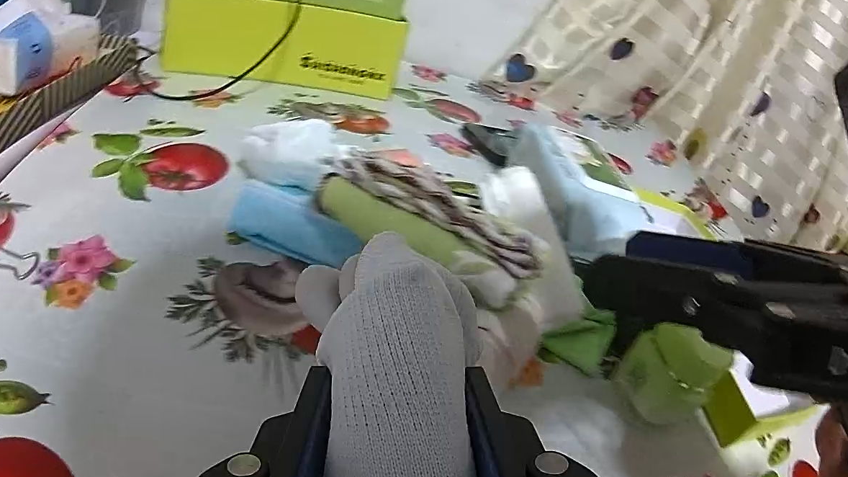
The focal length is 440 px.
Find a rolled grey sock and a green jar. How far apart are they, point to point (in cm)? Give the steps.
Rolled grey sock: pixel (397, 395), depth ≈ 8.6 cm
Green jar: pixel (668, 376), depth ≈ 19.6 cm
Difference across the image ≈ 14.8 cm
Depth difference = 19.6 - 8.6 = 11.0 cm
Total distance = √(difference across the image² + depth difference²) = √(14.8² + 11.0²) = 18.4 cm
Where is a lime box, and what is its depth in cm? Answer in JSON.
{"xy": [227, 32], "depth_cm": 40.2}
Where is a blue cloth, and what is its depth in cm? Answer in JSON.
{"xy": [288, 224], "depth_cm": 24.0}
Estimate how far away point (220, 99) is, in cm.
38.7
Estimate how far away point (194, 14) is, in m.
0.381
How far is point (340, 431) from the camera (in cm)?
8.7
